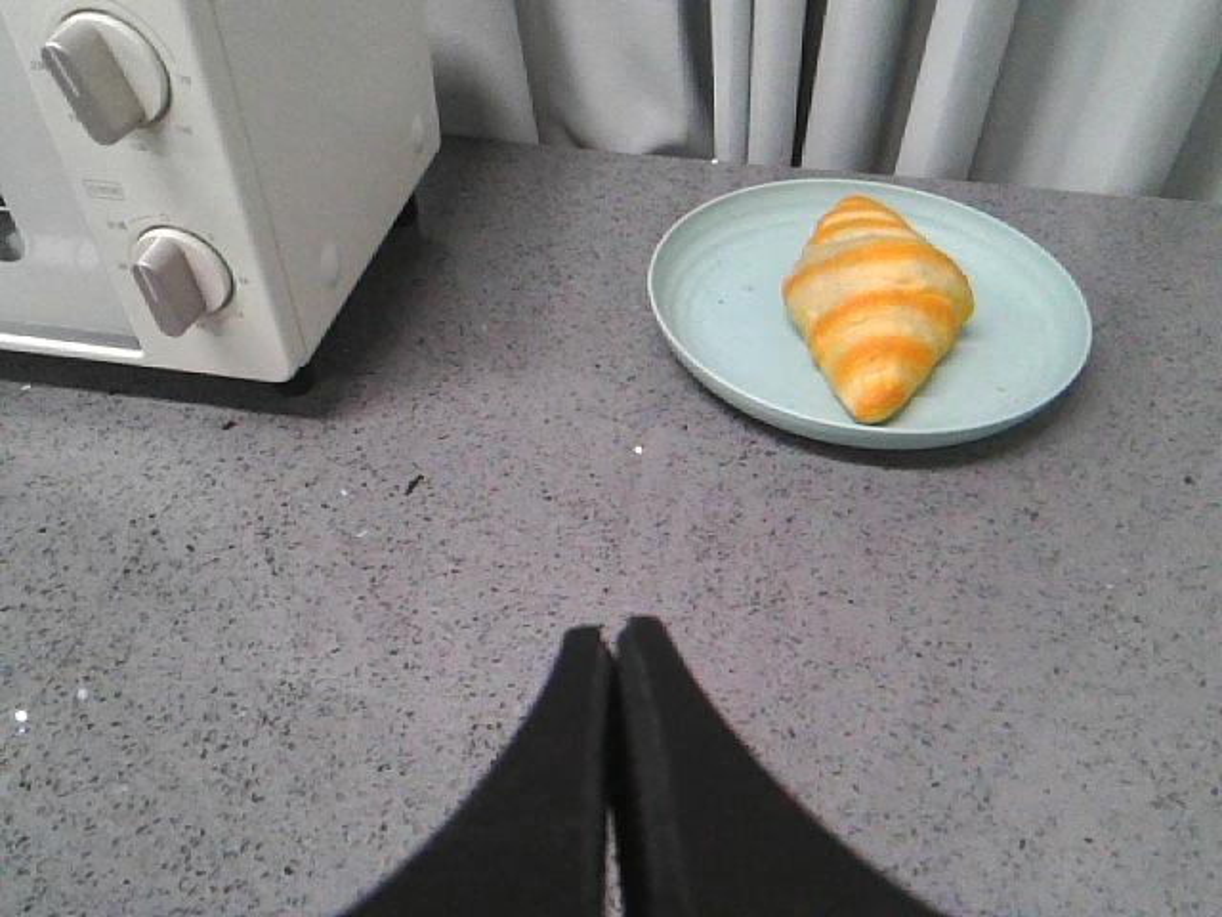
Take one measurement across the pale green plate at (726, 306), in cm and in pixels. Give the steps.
Real size ≈ 19.9 cm
Edges: (648, 278), (1089, 352)
Apparent size = sqrt((1089 - 648)^2 + (352 - 278)^2) = 447 px
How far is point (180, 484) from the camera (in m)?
0.380
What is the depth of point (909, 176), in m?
0.589
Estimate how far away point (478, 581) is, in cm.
34.8
